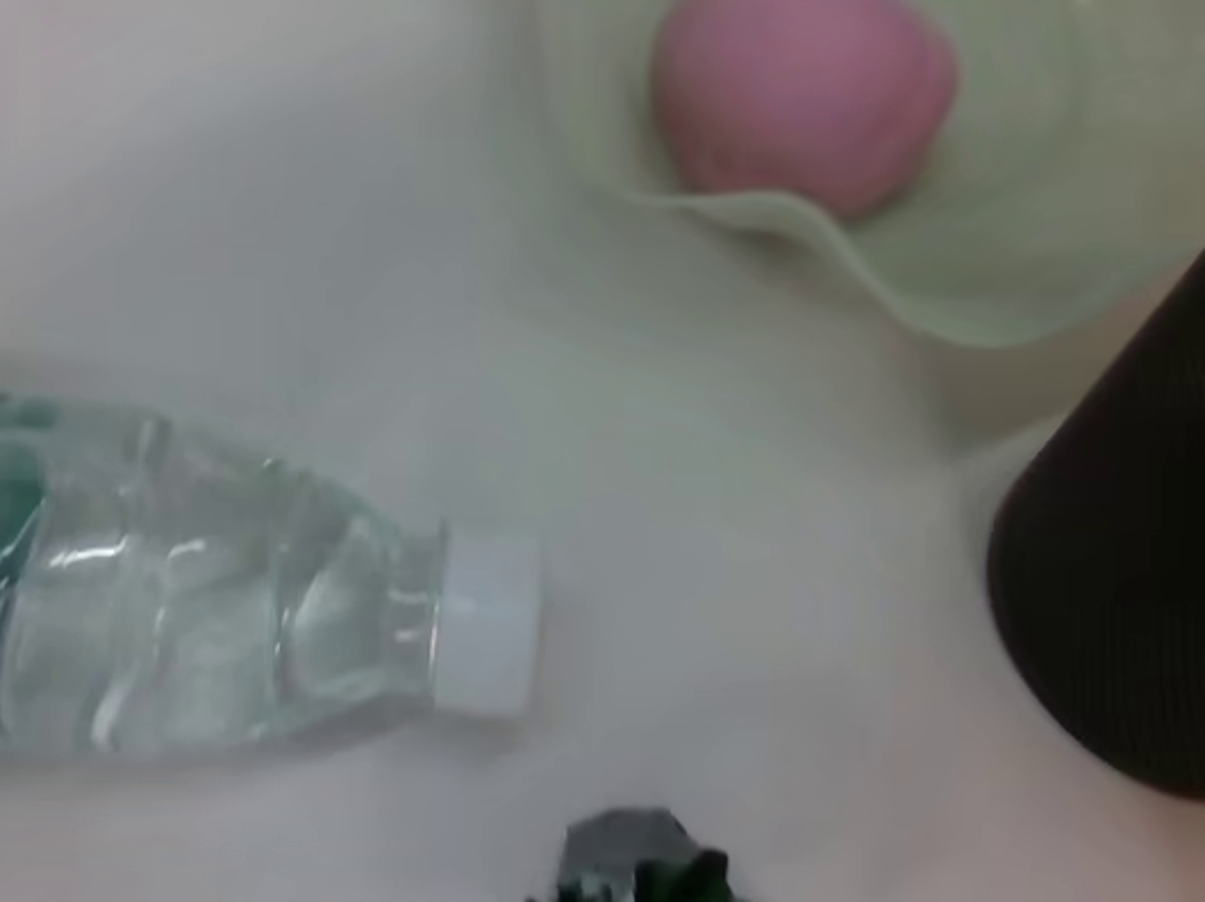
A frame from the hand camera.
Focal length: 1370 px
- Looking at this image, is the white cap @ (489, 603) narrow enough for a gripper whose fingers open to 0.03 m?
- Yes.
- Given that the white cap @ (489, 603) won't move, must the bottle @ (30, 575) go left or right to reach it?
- Right.
